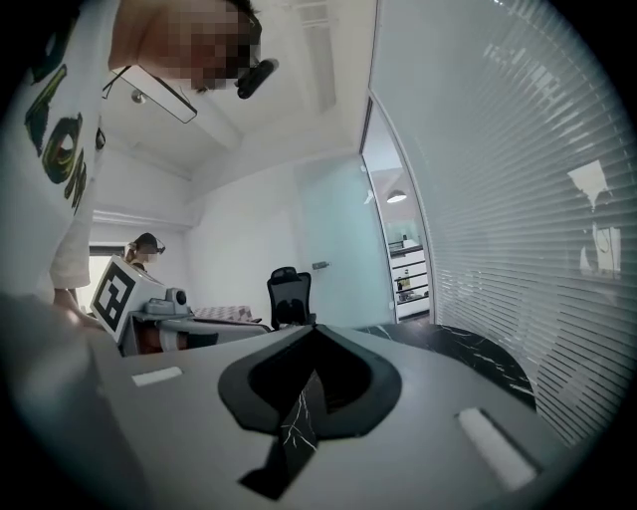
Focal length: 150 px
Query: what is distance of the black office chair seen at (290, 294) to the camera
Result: 1.604 m.
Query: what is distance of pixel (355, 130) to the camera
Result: 1.535 m.
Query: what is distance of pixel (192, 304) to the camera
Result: 2.173 m.
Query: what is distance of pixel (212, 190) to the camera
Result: 2.163 m.
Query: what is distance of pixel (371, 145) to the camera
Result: 1.555 m.
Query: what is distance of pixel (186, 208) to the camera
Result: 2.248 m.
